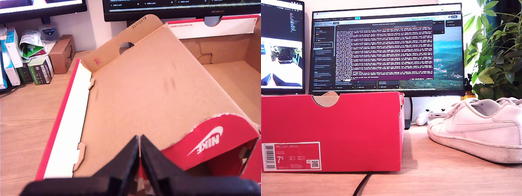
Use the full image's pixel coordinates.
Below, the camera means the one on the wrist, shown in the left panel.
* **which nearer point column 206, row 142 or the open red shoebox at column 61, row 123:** point column 206, row 142
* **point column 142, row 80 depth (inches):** 11.3
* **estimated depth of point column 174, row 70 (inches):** 10.0
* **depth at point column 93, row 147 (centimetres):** 24.4
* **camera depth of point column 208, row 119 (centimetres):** 11.9
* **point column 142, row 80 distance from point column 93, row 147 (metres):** 0.122
